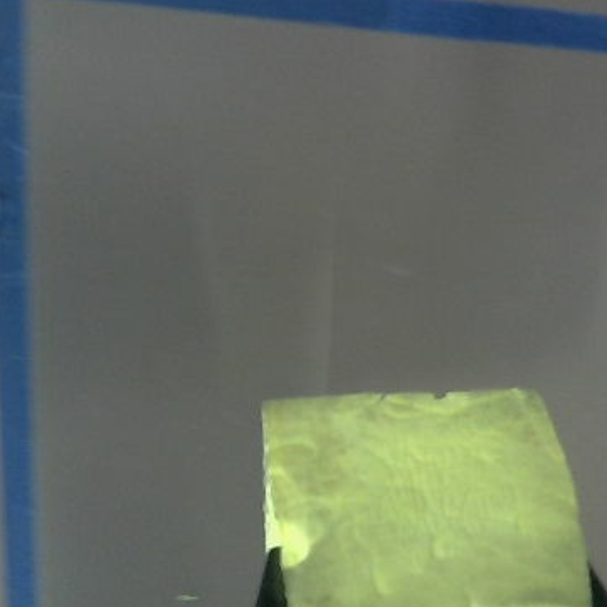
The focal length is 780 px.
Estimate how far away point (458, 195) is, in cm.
23.2
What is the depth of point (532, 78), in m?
0.221
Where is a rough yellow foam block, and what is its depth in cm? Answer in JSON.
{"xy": [426, 527], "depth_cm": 13.7}
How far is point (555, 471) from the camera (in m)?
0.148
